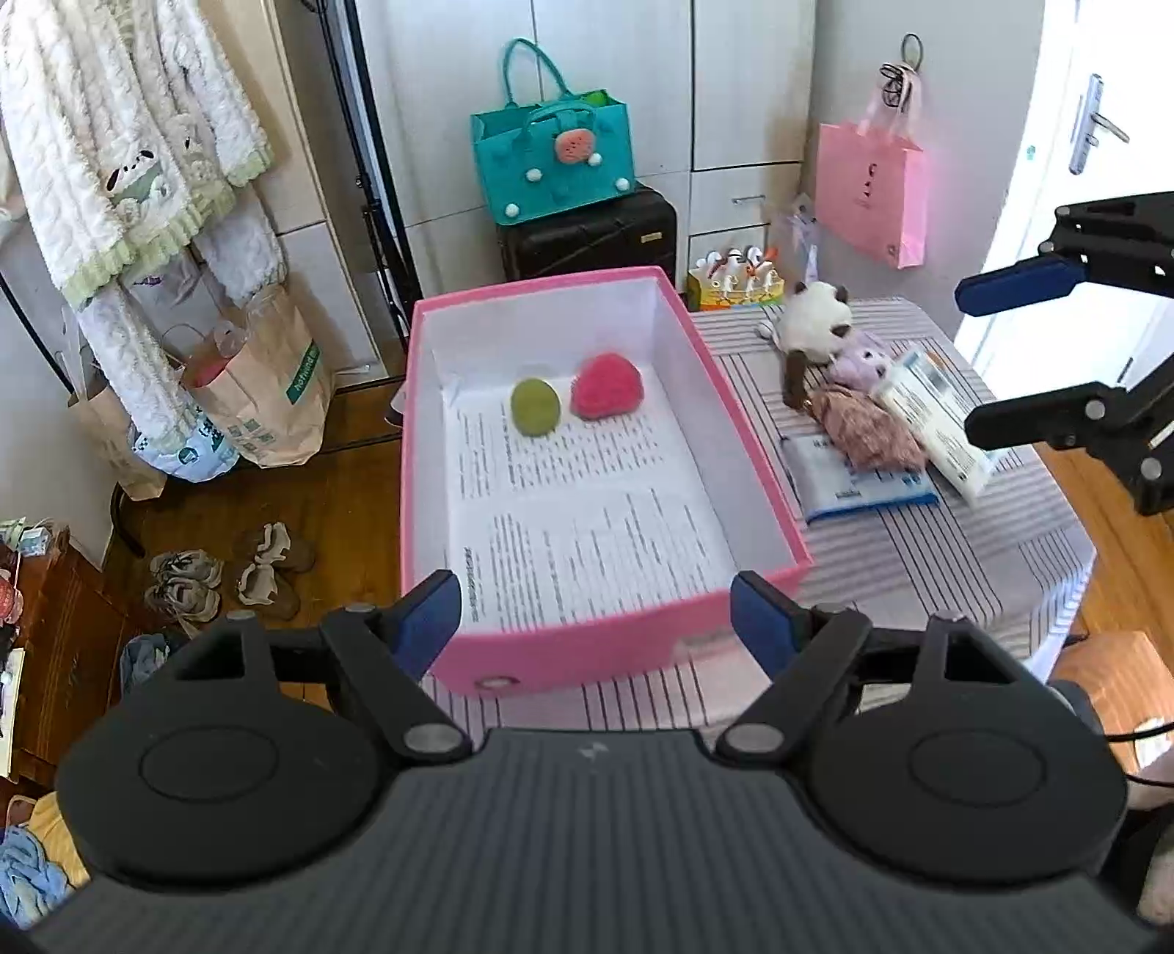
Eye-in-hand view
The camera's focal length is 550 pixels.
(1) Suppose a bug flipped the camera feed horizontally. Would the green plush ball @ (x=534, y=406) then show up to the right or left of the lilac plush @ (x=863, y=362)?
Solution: right
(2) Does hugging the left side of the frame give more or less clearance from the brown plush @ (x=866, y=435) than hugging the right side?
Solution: more
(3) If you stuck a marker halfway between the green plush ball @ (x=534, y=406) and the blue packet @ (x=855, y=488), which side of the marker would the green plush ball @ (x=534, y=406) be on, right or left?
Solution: left
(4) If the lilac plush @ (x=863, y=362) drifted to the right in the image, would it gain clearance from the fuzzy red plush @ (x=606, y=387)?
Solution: yes
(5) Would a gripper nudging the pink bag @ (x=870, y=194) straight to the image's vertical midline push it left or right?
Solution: left
